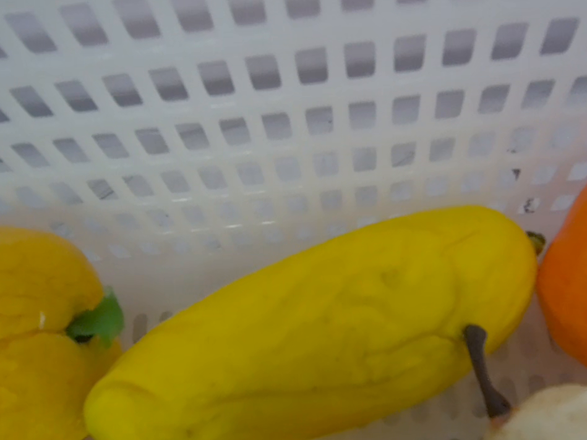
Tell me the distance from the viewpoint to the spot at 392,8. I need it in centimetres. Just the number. 8.3
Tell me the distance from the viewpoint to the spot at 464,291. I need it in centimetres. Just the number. 9.5
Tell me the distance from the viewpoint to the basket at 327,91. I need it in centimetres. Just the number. 9.8
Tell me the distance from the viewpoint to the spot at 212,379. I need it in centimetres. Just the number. 9.6
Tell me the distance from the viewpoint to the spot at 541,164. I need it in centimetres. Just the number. 11.5
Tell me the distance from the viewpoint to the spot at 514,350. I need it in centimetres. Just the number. 12.9
